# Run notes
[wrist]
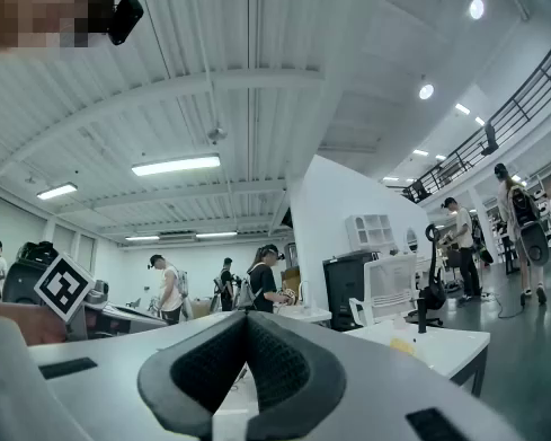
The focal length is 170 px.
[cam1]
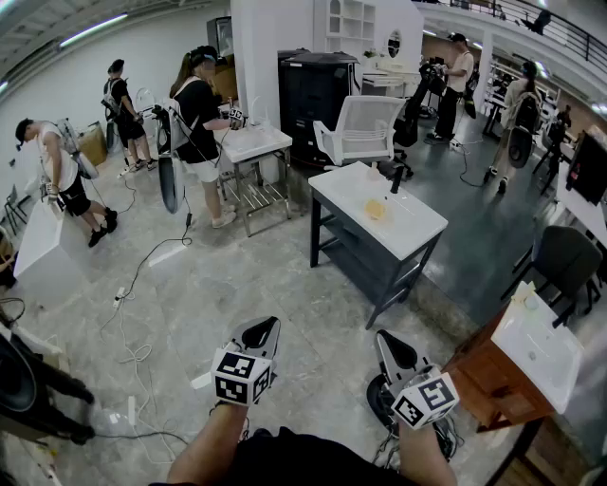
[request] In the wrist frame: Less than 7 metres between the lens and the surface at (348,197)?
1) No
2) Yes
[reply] 2)
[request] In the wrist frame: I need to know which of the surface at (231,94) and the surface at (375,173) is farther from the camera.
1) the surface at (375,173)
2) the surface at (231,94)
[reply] 1)
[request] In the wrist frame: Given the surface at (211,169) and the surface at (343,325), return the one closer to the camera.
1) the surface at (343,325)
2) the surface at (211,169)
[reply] 1)
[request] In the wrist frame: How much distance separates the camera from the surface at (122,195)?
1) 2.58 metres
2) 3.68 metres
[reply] 1)
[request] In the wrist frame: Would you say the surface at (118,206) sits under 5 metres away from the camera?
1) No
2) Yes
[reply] 2)
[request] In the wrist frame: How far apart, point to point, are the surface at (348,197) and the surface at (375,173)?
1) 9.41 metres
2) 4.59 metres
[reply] 2)
